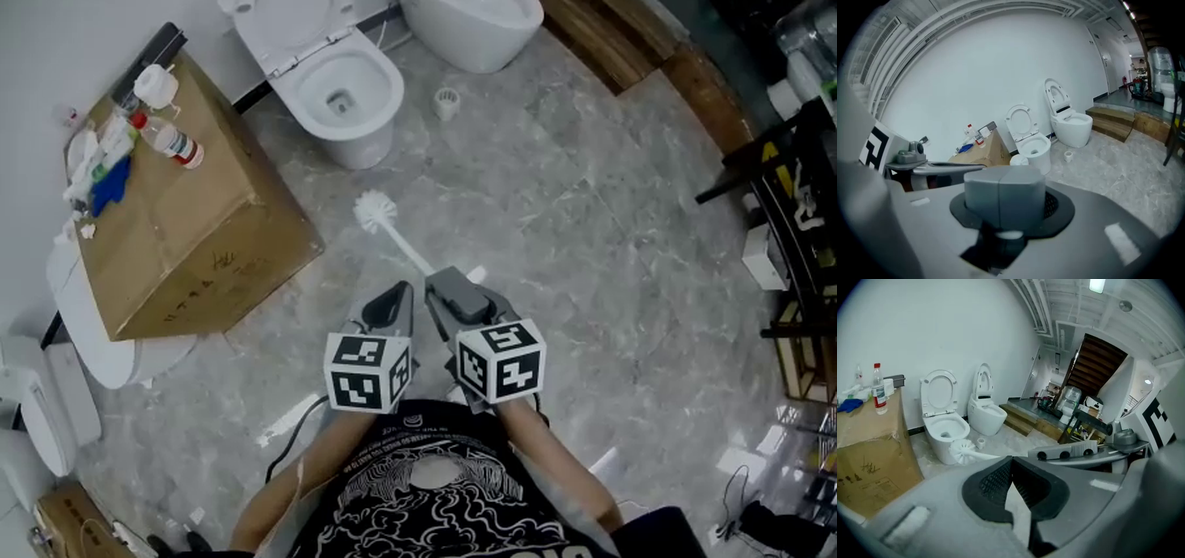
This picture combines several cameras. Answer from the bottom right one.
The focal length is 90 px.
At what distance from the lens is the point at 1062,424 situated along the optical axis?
2.105m

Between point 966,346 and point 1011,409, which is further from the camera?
point 1011,409

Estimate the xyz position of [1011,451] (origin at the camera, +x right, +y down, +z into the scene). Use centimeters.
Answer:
(0.8, 45.4, 118.5)

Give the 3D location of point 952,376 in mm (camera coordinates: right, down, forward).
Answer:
(-542, -387, 679)

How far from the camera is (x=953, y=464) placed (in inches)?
28.42

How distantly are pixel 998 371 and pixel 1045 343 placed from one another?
2.658 m

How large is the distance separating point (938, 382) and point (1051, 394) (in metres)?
5.059

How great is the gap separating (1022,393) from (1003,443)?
229.8 centimetres

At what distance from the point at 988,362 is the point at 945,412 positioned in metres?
1.048

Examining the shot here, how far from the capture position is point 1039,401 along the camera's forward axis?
3342mm

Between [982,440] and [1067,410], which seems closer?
[982,440]

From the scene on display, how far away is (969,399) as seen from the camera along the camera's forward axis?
4.324 ft

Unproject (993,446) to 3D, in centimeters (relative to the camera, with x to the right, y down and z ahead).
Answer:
(-23.5, 38.7, 114.9)

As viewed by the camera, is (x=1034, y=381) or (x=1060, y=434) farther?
(x=1034, y=381)

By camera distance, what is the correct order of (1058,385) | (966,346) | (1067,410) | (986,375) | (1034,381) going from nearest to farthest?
(966,346) → (986,375) → (1067,410) → (1034,381) → (1058,385)

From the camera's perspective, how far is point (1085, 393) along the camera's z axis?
2.692m

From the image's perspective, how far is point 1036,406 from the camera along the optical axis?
313.5 cm

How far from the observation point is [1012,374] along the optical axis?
2.030 m

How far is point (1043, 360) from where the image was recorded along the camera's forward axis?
11.269ft

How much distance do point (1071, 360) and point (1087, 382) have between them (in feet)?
3.658

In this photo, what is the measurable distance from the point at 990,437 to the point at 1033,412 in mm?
1325

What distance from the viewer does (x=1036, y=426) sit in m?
1.993

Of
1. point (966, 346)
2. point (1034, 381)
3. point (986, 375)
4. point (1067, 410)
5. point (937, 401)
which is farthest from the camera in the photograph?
point (1034, 381)
